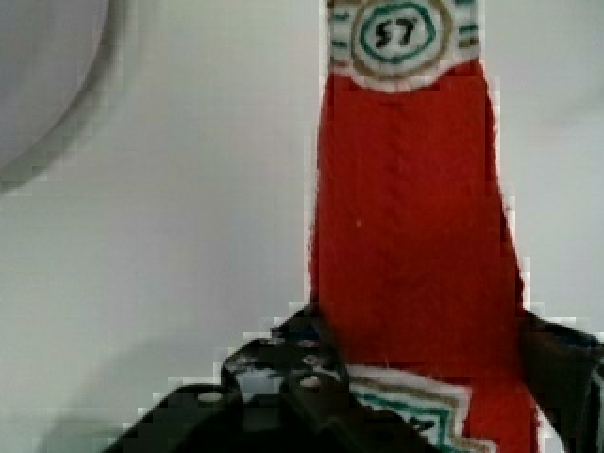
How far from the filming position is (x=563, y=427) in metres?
0.136

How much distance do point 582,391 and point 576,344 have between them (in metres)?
0.012

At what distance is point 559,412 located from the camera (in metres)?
0.135

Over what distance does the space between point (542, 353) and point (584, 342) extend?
0.013 meters

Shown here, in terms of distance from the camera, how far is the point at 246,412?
0.108m

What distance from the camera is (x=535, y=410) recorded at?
0.148 meters

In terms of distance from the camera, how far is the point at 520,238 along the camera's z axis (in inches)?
12.00

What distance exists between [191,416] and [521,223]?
0.249m

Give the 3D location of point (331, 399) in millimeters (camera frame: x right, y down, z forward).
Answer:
(5, 31, 104)

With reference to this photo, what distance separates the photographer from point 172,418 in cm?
9.9

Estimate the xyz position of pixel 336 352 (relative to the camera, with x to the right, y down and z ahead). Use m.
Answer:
(0.008, 0.028, 0.129)

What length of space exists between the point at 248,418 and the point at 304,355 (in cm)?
2.3

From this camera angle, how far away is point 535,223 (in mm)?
306

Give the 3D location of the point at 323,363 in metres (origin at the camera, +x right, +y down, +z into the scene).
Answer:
(0.004, 0.028, 0.121)

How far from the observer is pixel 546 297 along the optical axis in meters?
0.301

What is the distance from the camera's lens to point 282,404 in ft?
0.357

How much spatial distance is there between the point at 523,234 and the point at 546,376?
176 millimetres
